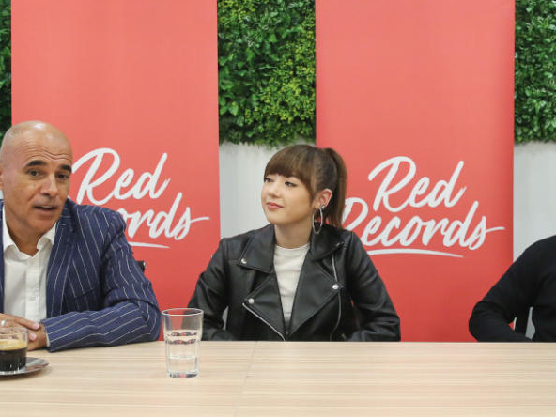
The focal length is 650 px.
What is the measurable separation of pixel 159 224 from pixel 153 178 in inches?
8.5

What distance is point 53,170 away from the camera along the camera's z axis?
6.28 feet

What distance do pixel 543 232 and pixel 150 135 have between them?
82.2 inches

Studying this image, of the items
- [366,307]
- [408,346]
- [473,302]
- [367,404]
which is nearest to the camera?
[367,404]

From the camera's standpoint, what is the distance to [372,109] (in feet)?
9.99

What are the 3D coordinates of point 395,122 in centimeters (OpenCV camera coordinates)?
(56, -40, 304)

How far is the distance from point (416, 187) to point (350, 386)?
1906mm

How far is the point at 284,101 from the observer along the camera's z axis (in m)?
3.30

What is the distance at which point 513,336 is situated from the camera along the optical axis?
2132 mm

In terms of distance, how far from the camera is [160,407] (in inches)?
44.0

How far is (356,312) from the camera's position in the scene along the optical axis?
2309mm

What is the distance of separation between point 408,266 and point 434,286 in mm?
156

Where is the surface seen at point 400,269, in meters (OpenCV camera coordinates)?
(0.58, 0.29, 3.04)

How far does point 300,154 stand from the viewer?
2317 mm

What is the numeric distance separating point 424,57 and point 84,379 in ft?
7.49

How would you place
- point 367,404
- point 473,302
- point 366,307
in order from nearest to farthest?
point 367,404 < point 366,307 < point 473,302

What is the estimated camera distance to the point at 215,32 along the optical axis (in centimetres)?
306

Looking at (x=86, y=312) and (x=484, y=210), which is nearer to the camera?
(x=86, y=312)

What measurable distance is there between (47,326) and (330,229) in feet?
3.72

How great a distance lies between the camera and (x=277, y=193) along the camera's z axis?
228 centimetres

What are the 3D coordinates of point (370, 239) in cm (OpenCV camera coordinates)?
(44, 15, 305)

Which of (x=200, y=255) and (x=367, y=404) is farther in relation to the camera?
(x=200, y=255)

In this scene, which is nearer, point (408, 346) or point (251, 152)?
point (408, 346)
